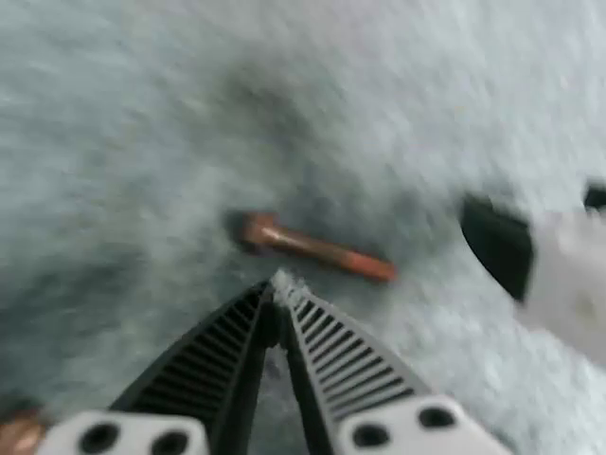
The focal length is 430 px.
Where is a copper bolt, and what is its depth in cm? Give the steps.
Location: (261, 231)
Edge pixels: (245, 225), (393, 266)
Size in pixels = sqrt((393 - 245)^2 + (266 - 225)^2) = 154 px
Actual size ≈ 7.2 cm
Depth = focal length * actual size / size in pixels = 430 * 7.2 / 154 = 20.1 cm
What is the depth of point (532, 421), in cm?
21.4
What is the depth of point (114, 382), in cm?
16.0
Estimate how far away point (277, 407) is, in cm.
17.7
